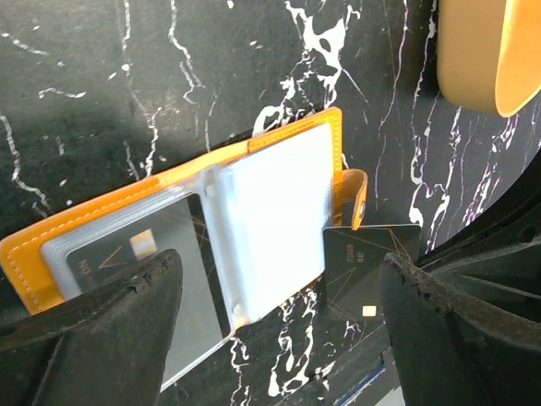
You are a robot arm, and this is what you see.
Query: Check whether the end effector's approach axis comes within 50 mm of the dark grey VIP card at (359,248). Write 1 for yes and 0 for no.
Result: 0
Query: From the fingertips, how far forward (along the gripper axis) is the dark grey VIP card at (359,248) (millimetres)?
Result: ~47 mm
